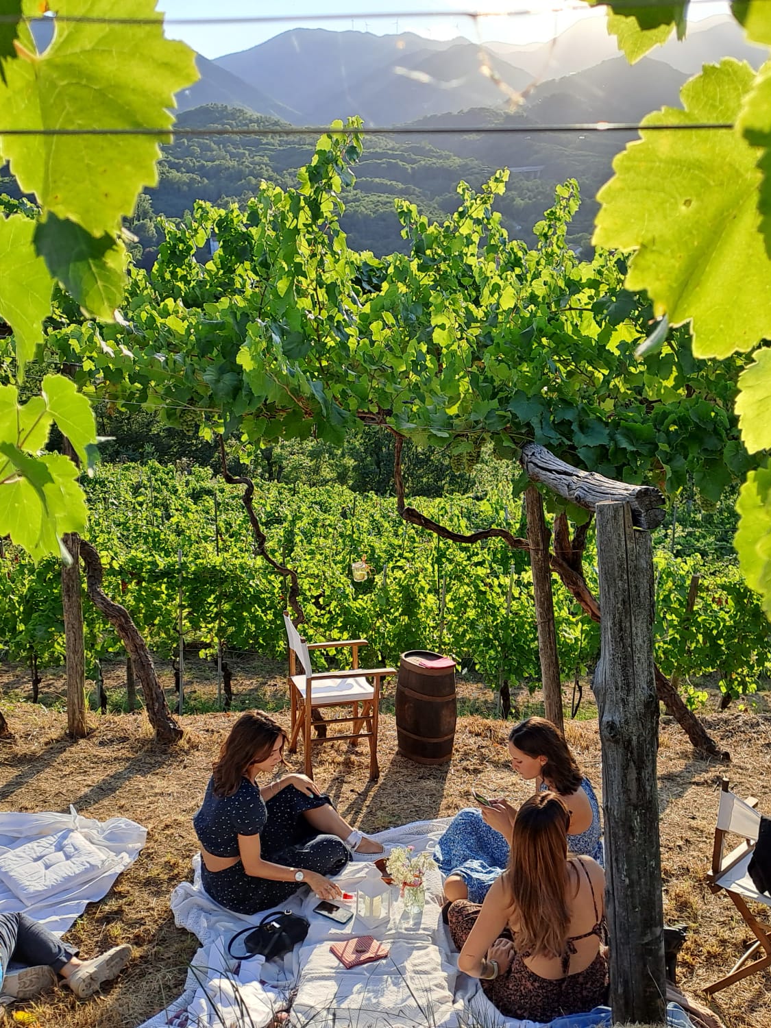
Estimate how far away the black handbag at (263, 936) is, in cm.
384.4
